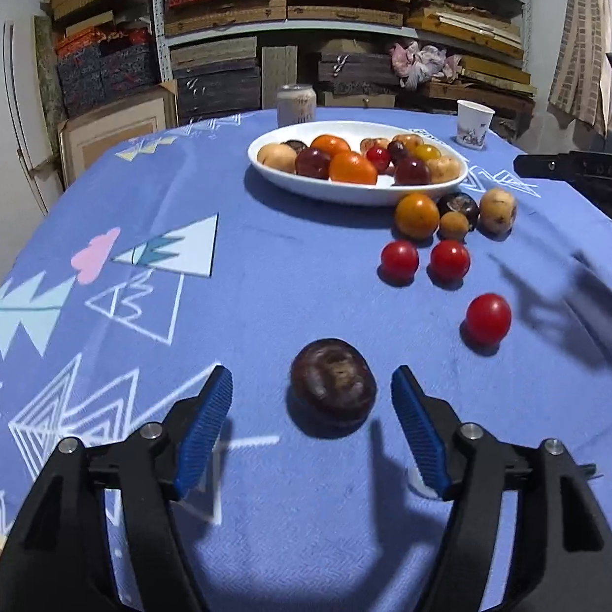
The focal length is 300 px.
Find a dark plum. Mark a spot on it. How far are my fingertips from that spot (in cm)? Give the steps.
Where the fingertips would meet: at (310, 375), depth ≈ 13.1 cm
Dark plum: at (333, 388), depth ≈ 12.8 cm
Forward = object depth - fingertip depth = 12.8 - 13.1 = -0.3 cm
Right of the fingertips ≈ 1.0 cm
Down from the fingertips ≈ 0.5 cm
Total distance = sqrt(forward^2 + right^2 + down^2) = sqrt((-0.3)^2 + 1.0^2 + 0.5^2) = 1.2 cm
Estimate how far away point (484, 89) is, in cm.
108.8
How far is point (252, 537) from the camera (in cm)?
9.9
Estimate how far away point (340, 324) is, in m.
0.18
